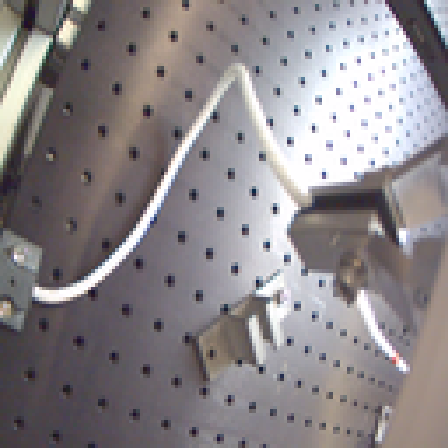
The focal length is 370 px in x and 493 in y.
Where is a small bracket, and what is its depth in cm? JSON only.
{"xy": [243, 334], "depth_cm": 26.1}
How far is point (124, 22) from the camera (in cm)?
23.2
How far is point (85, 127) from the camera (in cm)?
21.7
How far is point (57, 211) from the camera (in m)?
0.206
